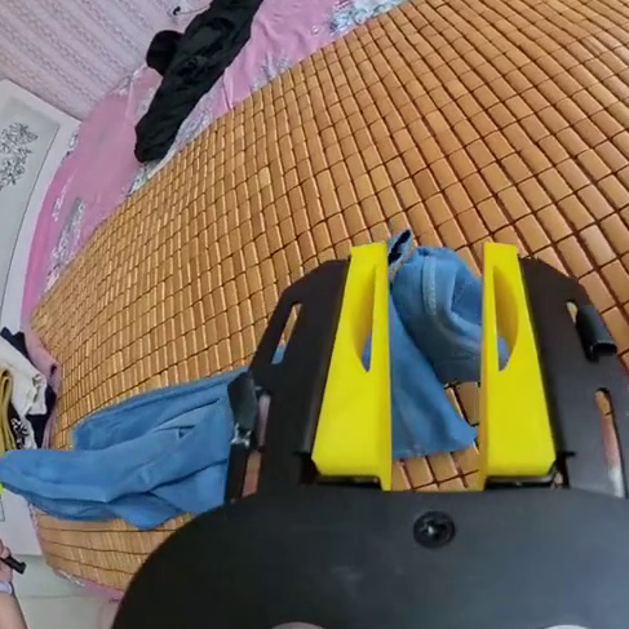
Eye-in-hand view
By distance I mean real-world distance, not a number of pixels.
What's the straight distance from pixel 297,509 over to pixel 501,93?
The vector from pixel 297,509 to pixel 501,93 has a length of 46.4 centimetres.
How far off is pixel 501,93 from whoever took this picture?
Pixel 501,93 sits 33.8 centimetres from the camera.
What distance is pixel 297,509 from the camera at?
The camera is separated from pixel 297,509 by 5.6 centimetres.
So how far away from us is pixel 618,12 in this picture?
In this image, the depth of pixel 618,12 is roughly 24.9 centimetres.
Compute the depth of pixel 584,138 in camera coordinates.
Along the camera's viewing axis, pixel 584,138 is 27.0 centimetres out.
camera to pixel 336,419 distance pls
In camera coordinates, pixel 336,419 has a depth of 7.3 centimetres.
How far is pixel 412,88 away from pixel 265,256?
Straight-line distance, pixel 412,88 to pixel 265,256: 31.0 centimetres.
